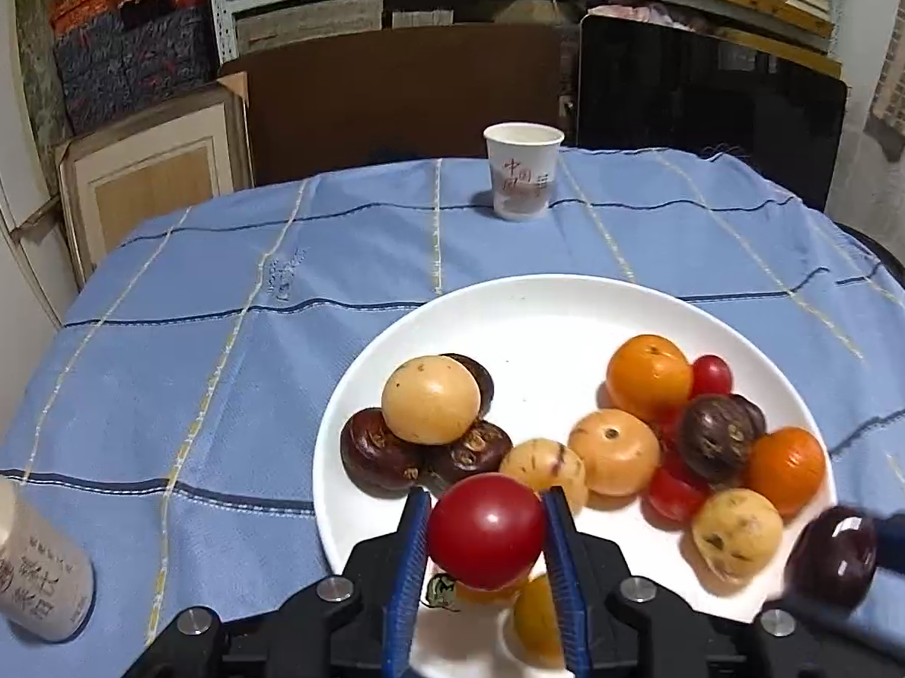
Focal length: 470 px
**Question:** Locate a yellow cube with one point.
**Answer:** The camera can't see the yellow cube from here.

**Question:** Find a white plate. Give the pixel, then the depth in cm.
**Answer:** (552,311), 29 cm

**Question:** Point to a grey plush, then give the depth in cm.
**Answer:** I don't see the grey plush anywhere in the frame.

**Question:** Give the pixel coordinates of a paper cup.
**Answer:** (520,172)

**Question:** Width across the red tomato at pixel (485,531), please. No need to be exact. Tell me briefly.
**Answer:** Probably around 3 cm.

